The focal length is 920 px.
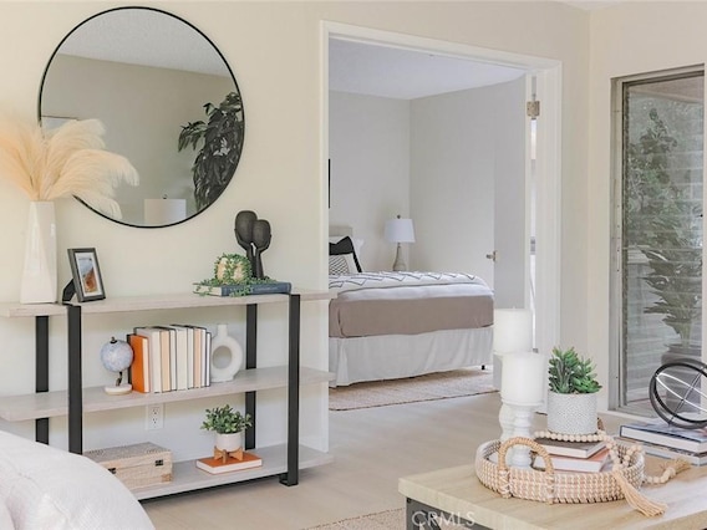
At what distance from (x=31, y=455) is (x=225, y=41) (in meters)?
2.86

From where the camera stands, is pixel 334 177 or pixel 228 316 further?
pixel 334 177

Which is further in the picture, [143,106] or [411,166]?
[411,166]

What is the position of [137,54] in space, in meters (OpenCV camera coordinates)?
(-0.89, -0.87, 3.77)

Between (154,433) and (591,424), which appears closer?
(591,424)

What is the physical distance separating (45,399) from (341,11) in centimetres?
223

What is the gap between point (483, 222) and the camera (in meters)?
8.76

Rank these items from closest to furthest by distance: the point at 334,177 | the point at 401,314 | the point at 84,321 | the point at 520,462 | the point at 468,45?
the point at 520,462 → the point at 84,321 → the point at 468,45 → the point at 401,314 → the point at 334,177

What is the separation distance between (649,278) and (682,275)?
0.23m

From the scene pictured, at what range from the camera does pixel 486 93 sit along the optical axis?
8.74 metres

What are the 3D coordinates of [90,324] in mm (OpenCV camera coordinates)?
(-1049, 235, 3653)

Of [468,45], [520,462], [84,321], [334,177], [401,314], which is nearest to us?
[520,462]

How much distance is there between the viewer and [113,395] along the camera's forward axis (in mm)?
3440

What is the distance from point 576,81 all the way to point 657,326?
1510mm

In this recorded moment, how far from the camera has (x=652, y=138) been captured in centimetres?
520

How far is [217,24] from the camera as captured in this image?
3.95m

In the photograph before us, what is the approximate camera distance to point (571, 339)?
215 inches

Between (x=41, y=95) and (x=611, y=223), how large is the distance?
11.0 feet

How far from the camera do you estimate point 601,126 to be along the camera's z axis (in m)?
5.45

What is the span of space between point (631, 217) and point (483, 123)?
3.56 meters

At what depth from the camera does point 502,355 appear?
91.0 inches

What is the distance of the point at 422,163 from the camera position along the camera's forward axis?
9.46 metres

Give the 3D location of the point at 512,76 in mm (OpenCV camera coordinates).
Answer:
(1413, -1679, 8187)
